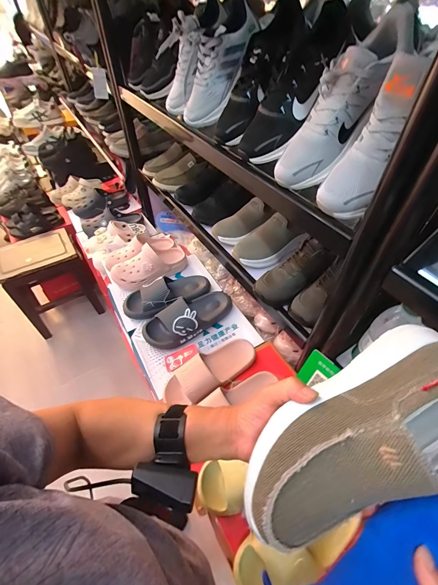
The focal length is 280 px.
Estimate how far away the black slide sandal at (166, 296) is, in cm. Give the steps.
Edge pixels: (124, 313), (206, 277)
Physical size ≈ 26.5 cm
Apparent size = √((206 - 124)² + (313 - 277)²) = 90 px
Distance from the camera = focal length × physical size / apparent size = 280 × 26.5 / 90 = 82.4 cm
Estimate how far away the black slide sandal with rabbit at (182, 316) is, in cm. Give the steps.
Edge pixels: (147, 342), (226, 293)
Physical size ≈ 25.9 cm
Apparent size = √((226 - 147)² + (342 - 293)²) = 93 px
Distance from the camera = focal length × physical size / apparent size = 280 × 25.9 / 93 = 78.0 cm
